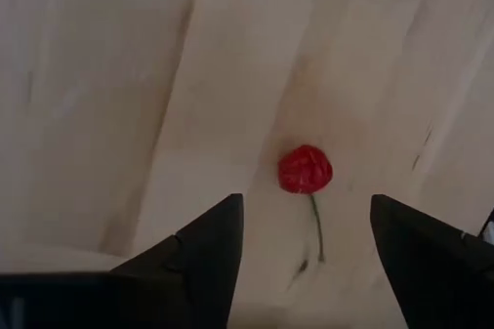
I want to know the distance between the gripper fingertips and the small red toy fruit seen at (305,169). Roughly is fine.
My estimate: 0.04 m.
